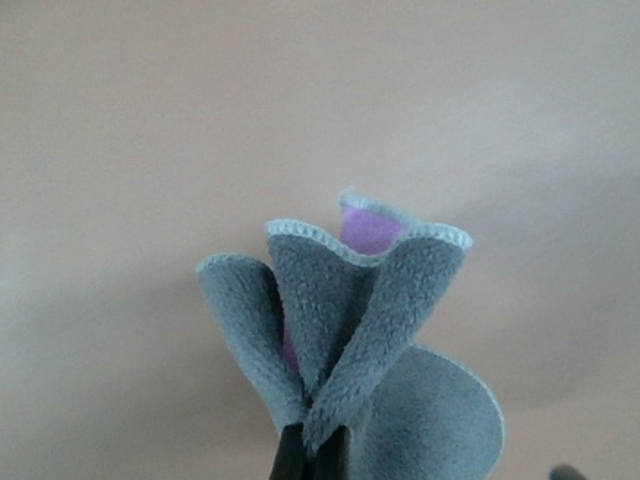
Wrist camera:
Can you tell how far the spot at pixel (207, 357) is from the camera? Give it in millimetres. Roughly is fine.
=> about 395 mm
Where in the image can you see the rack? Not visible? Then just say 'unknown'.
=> unknown
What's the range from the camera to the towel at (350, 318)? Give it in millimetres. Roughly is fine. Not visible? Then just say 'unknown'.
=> about 170 mm
